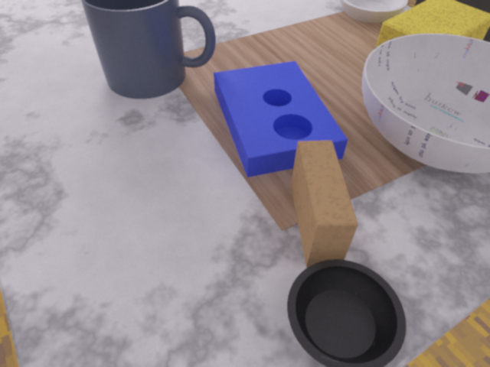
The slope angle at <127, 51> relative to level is 89 degrees.
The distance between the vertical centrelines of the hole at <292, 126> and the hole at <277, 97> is 4 centimetres.
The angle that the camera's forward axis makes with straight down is 41 degrees.
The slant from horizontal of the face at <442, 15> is 0 degrees.
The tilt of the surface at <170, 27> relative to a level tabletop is 90 degrees.
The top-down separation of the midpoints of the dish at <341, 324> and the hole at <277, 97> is 19 centimetres.
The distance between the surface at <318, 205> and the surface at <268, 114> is 12 centimetres.
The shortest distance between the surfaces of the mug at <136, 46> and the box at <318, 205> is 15 centimetres.
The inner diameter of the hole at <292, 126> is 3 centimetres.
